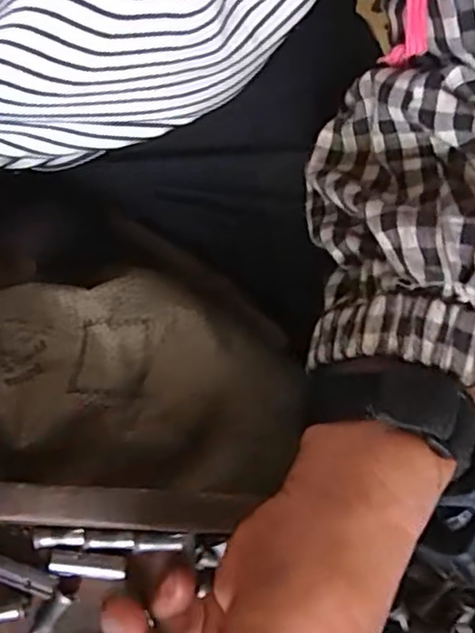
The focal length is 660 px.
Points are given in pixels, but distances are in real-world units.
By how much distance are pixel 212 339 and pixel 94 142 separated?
127 mm

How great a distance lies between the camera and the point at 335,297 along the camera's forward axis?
0.973ft

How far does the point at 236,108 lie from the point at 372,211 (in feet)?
0.502

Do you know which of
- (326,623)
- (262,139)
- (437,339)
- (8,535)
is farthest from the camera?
(262,139)

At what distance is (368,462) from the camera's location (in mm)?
229

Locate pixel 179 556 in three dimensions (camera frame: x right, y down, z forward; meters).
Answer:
(-0.030, 0.121, 0.327)

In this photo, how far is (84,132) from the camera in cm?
34.7

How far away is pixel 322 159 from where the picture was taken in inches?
12.99

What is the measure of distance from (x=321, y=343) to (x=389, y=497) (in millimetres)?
76

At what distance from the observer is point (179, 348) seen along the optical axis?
1.192 ft

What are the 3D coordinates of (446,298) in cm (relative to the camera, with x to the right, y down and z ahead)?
(7.8, -0.6, 25.6)

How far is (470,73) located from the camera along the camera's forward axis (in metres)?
0.276

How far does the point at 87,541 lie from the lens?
1.047 ft

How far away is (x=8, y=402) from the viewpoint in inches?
13.75

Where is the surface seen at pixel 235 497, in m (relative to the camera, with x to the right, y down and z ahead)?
(-0.001, 0.083, 0.300)

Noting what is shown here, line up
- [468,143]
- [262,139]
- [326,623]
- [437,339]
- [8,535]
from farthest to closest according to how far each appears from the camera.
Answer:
[262,139] > [8,535] > [468,143] > [437,339] > [326,623]

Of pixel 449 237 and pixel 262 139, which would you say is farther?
pixel 262 139

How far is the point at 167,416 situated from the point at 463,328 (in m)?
0.163

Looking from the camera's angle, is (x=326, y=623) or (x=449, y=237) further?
(x=449, y=237)

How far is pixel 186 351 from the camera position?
14.32 inches

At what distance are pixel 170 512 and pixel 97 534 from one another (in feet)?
0.178

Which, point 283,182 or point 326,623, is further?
point 283,182
